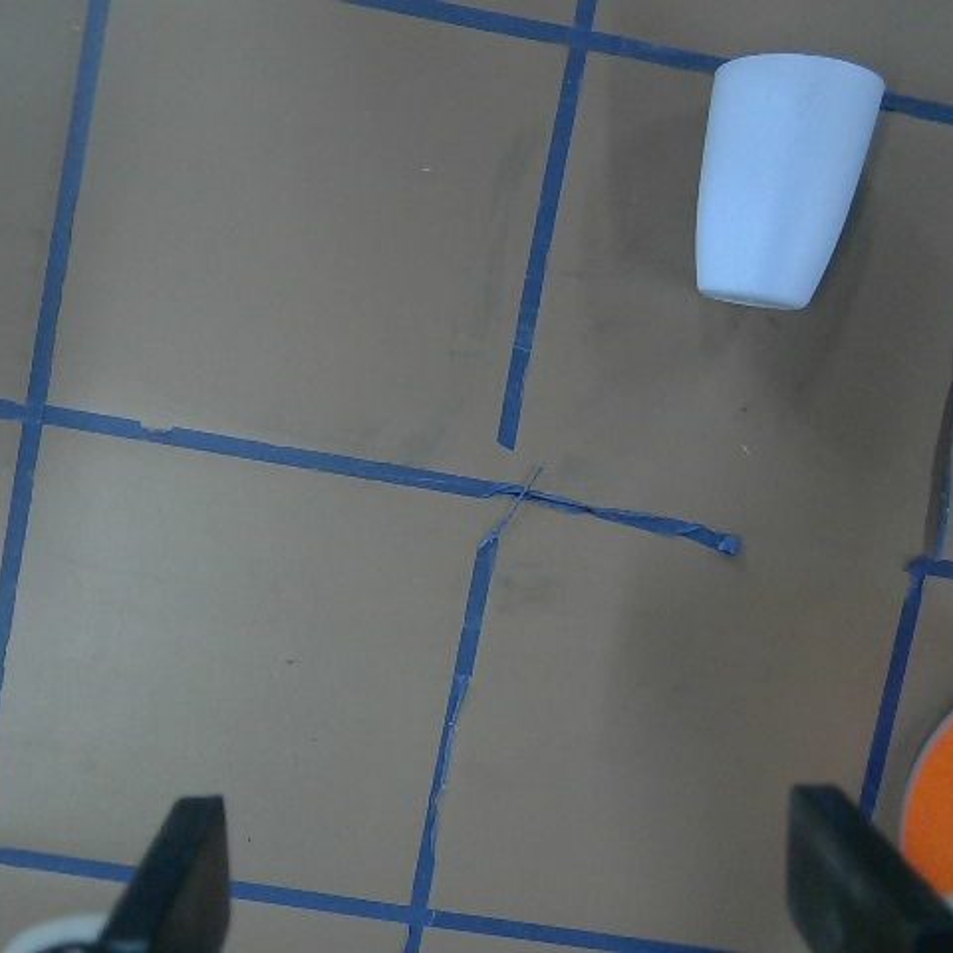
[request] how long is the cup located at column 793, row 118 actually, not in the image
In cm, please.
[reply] It's about 11.3 centimeters long.
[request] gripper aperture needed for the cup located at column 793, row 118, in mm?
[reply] 71 millimeters, roughly.
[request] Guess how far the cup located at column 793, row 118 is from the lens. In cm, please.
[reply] It's roughly 42.3 centimeters from the lens.
